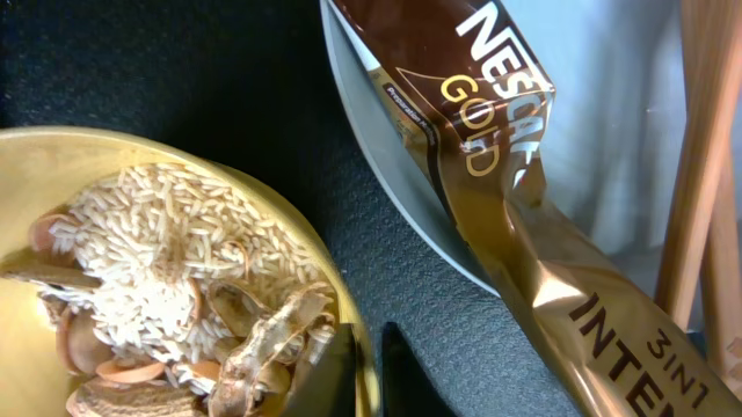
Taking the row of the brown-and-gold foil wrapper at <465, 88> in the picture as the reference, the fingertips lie below it.
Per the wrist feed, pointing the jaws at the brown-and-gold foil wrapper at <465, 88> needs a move up.
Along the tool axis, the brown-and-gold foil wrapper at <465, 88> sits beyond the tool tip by 2.1 centimeters.
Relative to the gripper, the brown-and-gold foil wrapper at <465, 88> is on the right.
